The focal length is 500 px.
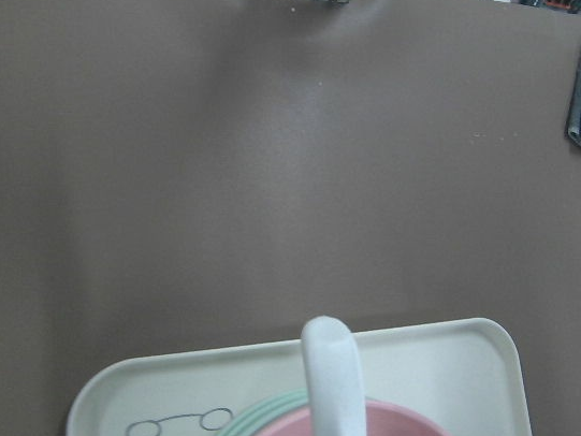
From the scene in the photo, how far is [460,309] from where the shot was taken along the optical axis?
37.7cm

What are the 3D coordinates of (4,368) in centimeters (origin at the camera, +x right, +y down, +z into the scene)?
(-15.3, 8.1, 26.8)

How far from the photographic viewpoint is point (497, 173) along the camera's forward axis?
42.1 cm

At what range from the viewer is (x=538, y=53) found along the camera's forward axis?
1.550 feet

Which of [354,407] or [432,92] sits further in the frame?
[432,92]

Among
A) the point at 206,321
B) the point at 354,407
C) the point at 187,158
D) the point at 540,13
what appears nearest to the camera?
the point at 354,407

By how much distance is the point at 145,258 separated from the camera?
1.007 feet

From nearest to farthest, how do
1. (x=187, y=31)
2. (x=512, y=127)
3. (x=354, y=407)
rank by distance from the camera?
(x=354, y=407), (x=187, y=31), (x=512, y=127)

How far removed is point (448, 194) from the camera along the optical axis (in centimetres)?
39.8

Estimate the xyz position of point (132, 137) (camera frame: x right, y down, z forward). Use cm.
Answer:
(-10.0, -5.1, 32.2)

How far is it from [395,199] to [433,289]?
0.243 feet

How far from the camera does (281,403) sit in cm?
25.0

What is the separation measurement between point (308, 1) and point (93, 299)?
269 millimetres

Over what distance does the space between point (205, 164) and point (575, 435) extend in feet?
1.170

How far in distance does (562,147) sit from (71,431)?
1.476 ft

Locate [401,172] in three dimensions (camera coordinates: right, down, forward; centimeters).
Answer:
(8.6, -3.5, 38.7)

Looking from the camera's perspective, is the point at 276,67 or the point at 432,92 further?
the point at 432,92

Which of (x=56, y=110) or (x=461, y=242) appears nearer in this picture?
(x=56, y=110)

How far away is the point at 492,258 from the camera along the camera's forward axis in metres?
0.399

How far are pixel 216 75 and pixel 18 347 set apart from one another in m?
0.210

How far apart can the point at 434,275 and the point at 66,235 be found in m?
0.256

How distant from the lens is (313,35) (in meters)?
0.388

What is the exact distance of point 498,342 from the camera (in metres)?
0.375
